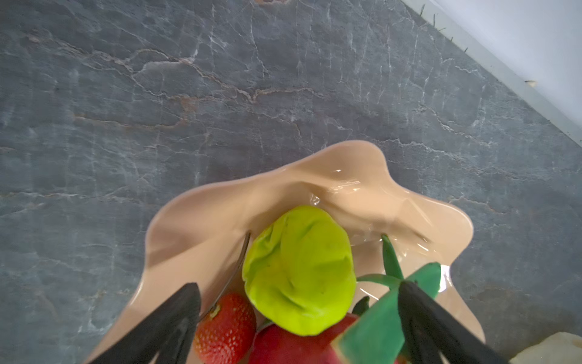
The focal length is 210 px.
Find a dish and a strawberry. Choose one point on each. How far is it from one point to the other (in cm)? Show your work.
Dish: pixel (340, 180), depth: about 13.2 cm
Strawberry: pixel (225, 330), depth: about 12.8 cm
Offset in the image plane: about 11.4 cm
Depth offset = 13.2 - 12.8 = 0.4 cm
Total distance = sqrt(offset in the image plane^2 + depth offset^2) = sqrt(11.4^2 + 0.4^2) = 11.4 cm
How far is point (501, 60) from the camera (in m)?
0.23
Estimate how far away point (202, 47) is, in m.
0.15
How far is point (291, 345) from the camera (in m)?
0.12
